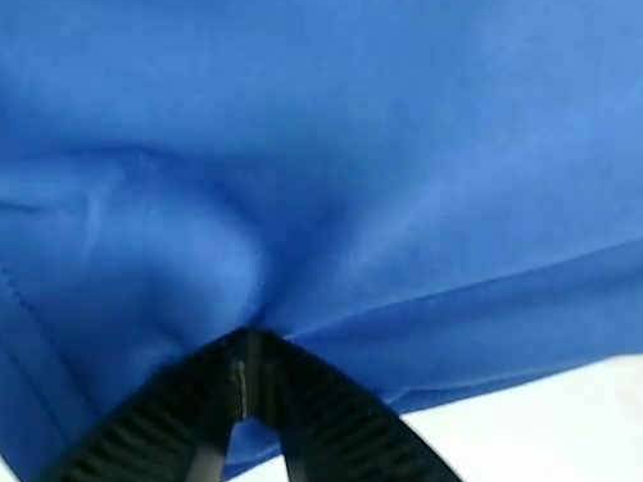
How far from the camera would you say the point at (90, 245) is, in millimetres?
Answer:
105 millimetres.
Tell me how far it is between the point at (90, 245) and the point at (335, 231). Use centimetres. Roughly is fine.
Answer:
5 centimetres.
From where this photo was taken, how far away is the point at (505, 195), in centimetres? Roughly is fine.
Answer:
11 centimetres.
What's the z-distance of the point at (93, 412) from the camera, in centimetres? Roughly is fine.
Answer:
12 centimetres.
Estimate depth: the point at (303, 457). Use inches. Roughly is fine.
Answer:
3 inches.
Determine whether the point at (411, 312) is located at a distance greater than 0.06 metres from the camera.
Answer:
Yes.
